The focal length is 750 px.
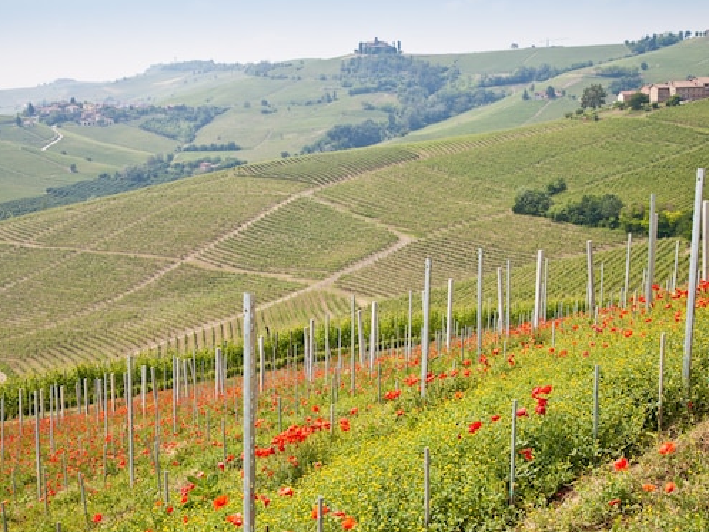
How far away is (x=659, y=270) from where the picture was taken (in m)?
48.3

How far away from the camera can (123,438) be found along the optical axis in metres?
19.2

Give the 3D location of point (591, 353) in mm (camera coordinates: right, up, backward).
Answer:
(3999, -1470, -12533)

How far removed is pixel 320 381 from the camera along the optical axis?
2211 centimetres

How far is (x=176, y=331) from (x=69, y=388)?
19251mm

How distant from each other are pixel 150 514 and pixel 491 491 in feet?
18.3

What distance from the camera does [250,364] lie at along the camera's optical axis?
5.83 metres

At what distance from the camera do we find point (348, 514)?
310 inches

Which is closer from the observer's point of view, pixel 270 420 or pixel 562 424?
pixel 562 424

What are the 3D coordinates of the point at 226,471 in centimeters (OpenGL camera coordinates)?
(-228, -365, -1326)

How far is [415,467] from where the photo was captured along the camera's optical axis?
8758 millimetres

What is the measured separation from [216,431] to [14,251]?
6636 centimetres

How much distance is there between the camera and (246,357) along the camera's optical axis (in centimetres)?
587

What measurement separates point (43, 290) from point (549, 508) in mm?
65503

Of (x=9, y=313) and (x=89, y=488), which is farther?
(x=9, y=313)

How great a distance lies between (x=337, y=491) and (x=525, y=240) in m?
58.6

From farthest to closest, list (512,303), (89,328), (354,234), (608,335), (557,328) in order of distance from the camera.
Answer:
1. (354,234)
2. (89,328)
3. (512,303)
4. (557,328)
5. (608,335)

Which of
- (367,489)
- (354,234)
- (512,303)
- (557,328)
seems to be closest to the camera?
(367,489)

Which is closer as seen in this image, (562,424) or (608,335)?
(562,424)

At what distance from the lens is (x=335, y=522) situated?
764 cm

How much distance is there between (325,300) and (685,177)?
37882 millimetres

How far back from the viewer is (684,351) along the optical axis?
10787 mm

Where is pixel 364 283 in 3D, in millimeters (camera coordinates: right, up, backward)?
(813, -1390, -60418)
